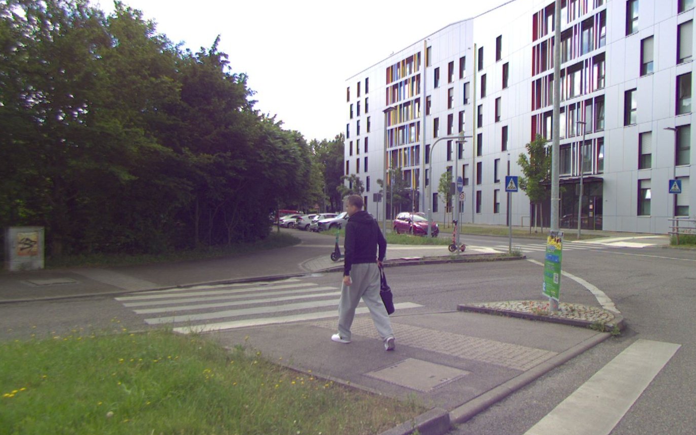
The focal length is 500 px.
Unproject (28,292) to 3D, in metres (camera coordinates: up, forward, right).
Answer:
(-1.47, 10.68, -6.50)

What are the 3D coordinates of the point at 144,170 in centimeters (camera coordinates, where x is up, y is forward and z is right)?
(155, 1763, -693)

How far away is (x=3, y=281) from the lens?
11.8 meters

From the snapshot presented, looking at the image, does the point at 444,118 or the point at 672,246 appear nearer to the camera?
the point at 672,246

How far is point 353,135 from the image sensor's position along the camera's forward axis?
77878 millimetres

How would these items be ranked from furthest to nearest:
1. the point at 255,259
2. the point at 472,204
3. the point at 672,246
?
the point at 472,204 → the point at 672,246 → the point at 255,259

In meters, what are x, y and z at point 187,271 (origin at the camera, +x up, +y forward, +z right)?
(-1.47, 14.40, -4.49)

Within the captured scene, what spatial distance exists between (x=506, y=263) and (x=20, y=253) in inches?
544

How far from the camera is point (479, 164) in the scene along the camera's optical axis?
166 ft

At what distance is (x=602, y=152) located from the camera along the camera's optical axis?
34.7 meters

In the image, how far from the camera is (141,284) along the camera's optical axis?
12.3m

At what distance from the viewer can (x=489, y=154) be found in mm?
48322

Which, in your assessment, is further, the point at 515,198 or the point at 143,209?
the point at 515,198

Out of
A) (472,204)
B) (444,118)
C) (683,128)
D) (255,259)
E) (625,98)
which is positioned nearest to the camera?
(255,259)

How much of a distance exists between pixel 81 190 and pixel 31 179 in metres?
1.77

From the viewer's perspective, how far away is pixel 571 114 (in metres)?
36.8

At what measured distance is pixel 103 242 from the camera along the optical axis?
2026cm

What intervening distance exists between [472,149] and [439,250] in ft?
111

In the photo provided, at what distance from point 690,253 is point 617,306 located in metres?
12.2

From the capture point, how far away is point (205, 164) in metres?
18.3

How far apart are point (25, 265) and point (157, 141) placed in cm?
541

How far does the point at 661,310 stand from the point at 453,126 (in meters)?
48.4

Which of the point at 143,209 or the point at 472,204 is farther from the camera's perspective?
the point at 472,204
